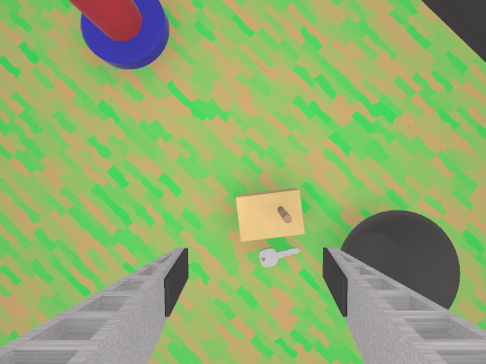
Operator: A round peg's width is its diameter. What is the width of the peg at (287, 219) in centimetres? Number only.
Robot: 0.7
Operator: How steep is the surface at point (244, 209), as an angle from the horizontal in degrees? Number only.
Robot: 0
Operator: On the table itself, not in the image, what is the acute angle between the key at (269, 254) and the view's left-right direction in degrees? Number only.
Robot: 13
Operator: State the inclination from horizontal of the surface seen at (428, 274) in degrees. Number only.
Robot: 62
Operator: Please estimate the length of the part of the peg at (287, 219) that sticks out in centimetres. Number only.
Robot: 5.7
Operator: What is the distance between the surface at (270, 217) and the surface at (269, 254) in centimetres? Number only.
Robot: 5.6
